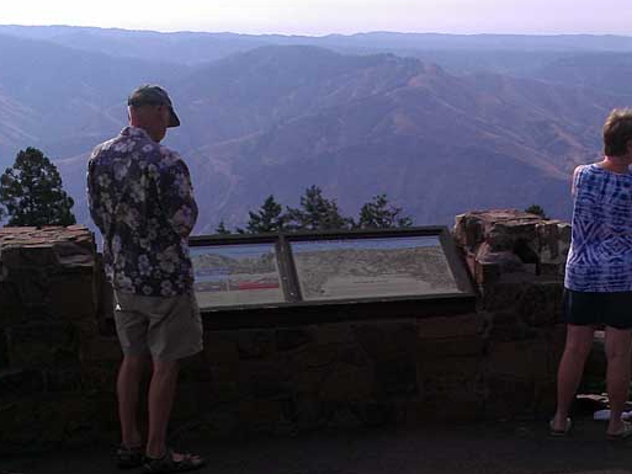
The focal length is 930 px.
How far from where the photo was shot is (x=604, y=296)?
176 inches

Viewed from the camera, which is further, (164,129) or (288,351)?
(288,351)

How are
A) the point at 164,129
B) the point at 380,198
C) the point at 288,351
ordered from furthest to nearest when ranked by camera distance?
the point at 380,198 > the point at 288,351 > the point at 164,129

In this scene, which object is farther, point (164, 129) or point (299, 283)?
point (299, 283)

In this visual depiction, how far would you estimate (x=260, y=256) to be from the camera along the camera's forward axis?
5.25m

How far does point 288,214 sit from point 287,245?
30.8m

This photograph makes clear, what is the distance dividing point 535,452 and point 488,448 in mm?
232

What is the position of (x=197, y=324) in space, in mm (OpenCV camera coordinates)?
(-530, 393, 4175)

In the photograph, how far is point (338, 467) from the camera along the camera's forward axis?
4357 mm

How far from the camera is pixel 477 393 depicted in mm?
5095

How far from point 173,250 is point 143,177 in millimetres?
338

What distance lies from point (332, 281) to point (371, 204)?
107 feet

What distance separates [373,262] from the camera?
17.2 feet

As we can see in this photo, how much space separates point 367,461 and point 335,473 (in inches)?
9.5

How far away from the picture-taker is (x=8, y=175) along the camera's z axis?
2868 cm

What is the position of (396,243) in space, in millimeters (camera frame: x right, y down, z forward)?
(467, 36, 5406)

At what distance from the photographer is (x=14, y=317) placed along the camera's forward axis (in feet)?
15.1

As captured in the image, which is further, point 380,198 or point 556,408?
point 380,198

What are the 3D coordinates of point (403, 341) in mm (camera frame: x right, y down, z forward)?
(472, 565, 4995)

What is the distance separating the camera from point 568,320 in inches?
183

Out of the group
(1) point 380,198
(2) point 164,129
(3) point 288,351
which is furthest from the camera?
(1) point 380,198

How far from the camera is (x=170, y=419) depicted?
4.87 meters

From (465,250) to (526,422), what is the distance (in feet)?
3.38
